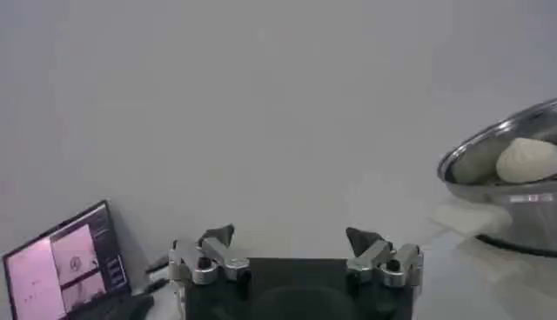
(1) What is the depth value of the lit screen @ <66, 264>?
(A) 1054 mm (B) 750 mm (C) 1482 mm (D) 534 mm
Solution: B
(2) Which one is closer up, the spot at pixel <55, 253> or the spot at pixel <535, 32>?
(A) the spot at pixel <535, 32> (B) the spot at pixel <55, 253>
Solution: A
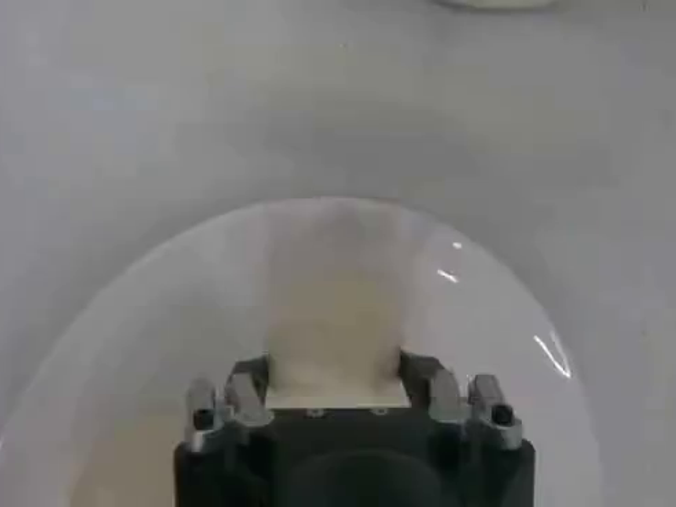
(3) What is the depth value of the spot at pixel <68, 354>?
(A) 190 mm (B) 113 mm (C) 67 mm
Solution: A
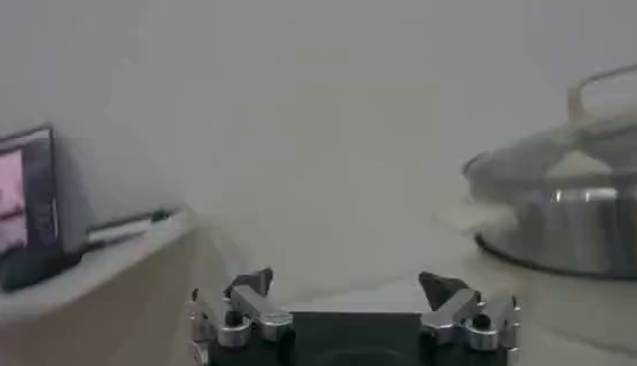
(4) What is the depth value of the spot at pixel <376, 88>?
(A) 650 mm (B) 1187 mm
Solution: A
